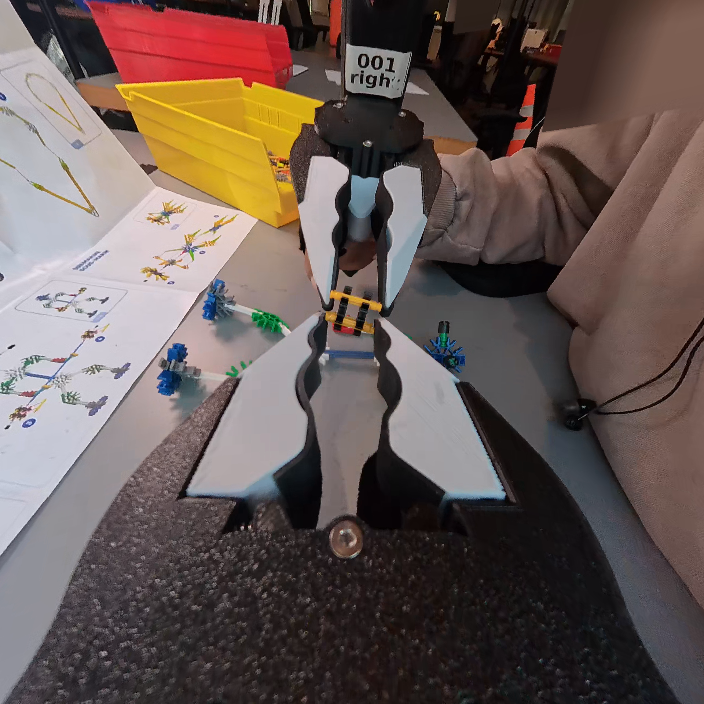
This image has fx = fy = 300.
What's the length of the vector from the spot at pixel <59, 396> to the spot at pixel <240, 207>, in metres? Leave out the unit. 0.311
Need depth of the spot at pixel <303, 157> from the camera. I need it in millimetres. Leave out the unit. 183
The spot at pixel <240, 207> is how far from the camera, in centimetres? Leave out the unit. 41.0
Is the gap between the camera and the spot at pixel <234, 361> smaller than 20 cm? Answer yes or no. No.
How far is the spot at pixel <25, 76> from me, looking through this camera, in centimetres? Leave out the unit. 28.4
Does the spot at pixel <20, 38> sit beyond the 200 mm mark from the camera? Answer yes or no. Yes.
